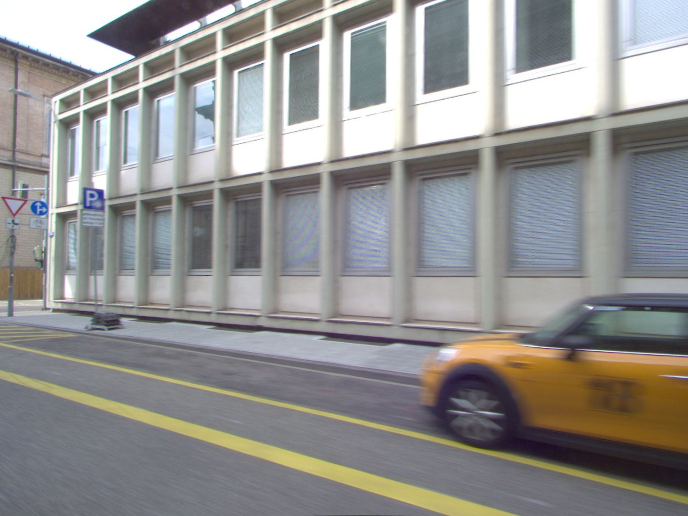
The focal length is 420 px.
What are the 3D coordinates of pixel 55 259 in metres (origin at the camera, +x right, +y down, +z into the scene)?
(-11.81, 0.06, 17.70)

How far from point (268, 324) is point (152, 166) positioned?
7.64 metres

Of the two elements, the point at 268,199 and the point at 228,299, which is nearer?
the point at 268,199

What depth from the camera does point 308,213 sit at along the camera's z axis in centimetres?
1103

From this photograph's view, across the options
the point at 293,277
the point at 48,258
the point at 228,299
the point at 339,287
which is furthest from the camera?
the point at 48,258

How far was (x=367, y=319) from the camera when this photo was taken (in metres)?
9.80

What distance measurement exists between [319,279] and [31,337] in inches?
277

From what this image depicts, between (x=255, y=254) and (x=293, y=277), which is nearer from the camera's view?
(x=293, y=277)

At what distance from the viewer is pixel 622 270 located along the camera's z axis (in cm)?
718

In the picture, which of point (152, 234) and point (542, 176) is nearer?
point (542, 176)

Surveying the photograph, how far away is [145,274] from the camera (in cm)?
1464

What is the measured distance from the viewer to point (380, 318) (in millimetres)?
9701

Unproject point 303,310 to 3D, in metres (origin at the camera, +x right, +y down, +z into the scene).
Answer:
(-1.03, 1.30, 10.92)

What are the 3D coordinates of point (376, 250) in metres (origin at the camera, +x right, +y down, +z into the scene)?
(0.76, -0.16, 9.92)

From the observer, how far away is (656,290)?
6.88m

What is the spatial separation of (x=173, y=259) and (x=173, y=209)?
152 cm

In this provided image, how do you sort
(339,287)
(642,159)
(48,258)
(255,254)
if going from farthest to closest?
1. (48,258)
2. (255,254)
3. (339,287)
4. (642,159)

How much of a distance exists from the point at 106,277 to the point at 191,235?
14.7ft

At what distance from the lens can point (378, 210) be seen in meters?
9.94

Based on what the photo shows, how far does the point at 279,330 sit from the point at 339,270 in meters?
2.34

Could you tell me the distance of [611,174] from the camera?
7243 millimetres

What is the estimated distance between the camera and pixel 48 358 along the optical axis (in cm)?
779

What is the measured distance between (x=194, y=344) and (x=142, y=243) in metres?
6.79
